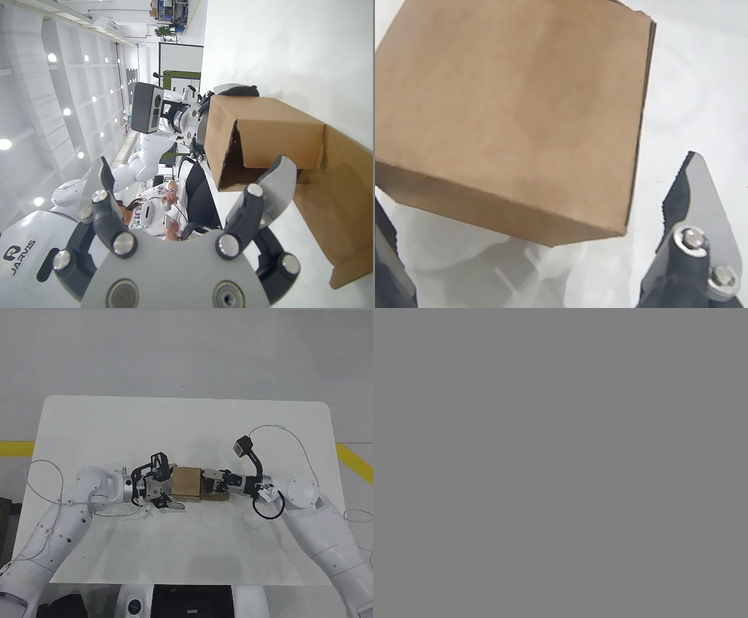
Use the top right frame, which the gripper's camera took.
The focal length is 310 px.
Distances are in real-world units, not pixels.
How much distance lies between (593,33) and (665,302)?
7.8 cm

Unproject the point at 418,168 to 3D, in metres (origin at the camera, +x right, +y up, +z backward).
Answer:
(-0.034, -0.004, -0.071)

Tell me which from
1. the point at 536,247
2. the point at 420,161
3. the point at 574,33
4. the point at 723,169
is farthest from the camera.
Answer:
the point at 723,169

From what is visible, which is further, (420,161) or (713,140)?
(713,140)

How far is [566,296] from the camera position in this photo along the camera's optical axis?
0.15 m

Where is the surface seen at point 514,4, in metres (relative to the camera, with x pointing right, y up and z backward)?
(-0.015, 0.048, -0.095)

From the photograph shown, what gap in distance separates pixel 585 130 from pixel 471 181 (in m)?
0.03

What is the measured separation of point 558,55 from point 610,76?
1.7 cm

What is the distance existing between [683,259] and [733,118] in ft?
0.57

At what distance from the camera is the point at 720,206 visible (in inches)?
4.07

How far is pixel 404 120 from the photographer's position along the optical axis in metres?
0.07

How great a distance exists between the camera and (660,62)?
222mm

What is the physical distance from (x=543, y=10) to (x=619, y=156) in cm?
5.2

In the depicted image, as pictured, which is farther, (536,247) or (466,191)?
(536,247)

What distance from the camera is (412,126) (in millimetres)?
73

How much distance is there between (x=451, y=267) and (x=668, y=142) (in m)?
0.14

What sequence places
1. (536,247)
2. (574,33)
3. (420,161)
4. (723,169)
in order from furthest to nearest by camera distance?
(723,169) > (536,247) > (574,33) > (420,161)

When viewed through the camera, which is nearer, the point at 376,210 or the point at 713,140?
the point at 376,210

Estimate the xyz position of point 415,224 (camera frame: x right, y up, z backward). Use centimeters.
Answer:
(-6.8, -3.3, -13.9)

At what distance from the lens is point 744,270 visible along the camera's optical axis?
182mm

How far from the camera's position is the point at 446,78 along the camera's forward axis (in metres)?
0.08

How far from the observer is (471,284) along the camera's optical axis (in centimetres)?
13.8

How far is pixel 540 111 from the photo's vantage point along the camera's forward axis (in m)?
0.08
